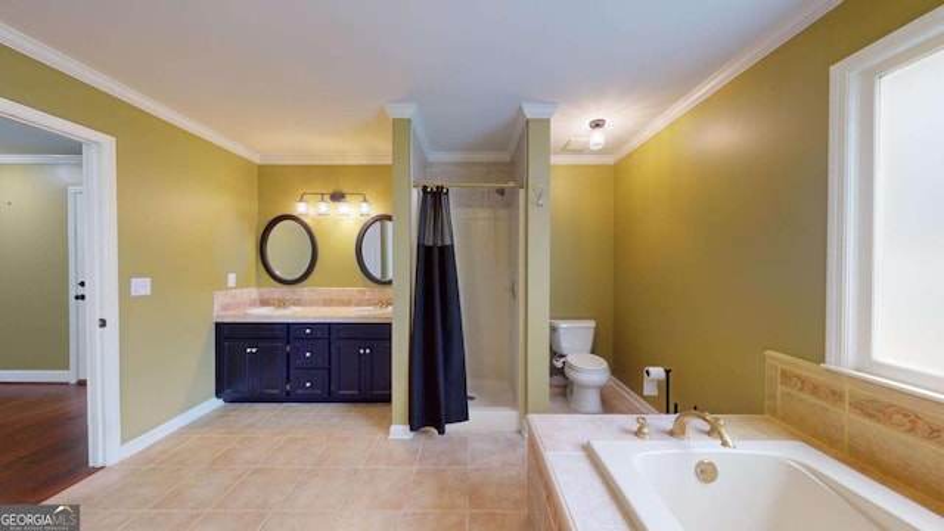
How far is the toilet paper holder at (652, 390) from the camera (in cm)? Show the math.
Opposite edges: (664, 367), (665, 413)
Physical size ≈ 30.3 cm
Size in the image = √((665 − 664)² + (413 − 367)²) = 46 px
Focal length ≈ 330 px
Depth = focal length × physical size ÷ size in the image = 330 × 30.3 ÷ 46 = 217.4 cm
